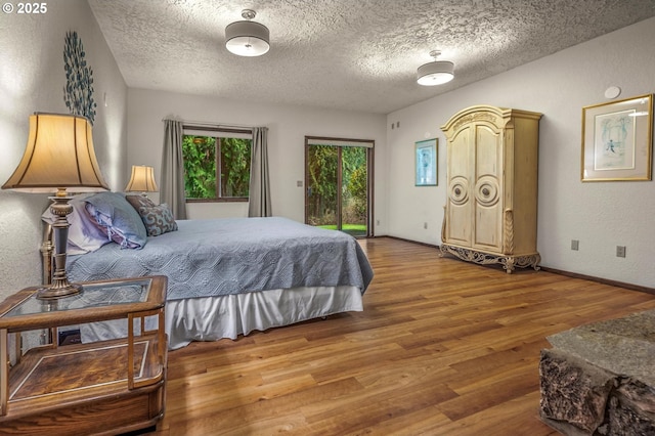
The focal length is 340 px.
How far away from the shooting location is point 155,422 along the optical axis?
4.11 ft

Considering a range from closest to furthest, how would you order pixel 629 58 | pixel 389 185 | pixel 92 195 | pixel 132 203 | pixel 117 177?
pixel 92 195 → pixel 132 203 → pixel 629 58 → pixel 117 177 → pixel 389 185

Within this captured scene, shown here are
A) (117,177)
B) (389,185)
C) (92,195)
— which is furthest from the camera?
(389,185)

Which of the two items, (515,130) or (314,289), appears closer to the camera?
(314,289)

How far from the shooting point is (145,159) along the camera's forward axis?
17.2 feet

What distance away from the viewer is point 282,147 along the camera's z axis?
6086 millimetres

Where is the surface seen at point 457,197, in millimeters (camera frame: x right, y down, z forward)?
(1794, -288, 4703)

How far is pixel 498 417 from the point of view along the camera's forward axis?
1.44 m

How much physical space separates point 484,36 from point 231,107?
3.87 m

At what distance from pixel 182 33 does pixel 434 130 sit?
4008mm

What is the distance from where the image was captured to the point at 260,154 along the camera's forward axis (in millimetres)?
5805

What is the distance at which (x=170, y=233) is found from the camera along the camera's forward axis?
268cm

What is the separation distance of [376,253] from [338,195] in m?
1.93

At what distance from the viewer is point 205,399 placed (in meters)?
1.56

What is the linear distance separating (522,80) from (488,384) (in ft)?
13.2

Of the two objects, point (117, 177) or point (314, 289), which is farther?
point (117, 177)

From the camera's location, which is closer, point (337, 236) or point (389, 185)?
point (337, 236)

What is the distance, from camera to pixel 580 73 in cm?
369

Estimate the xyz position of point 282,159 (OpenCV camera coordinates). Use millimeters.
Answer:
(-794, -1049, 6102)

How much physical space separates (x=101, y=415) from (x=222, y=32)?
3.28m

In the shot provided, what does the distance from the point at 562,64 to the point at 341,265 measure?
3.56m

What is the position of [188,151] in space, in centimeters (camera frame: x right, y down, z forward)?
(-225, -107, 556)

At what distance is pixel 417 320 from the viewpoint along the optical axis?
2506 mm
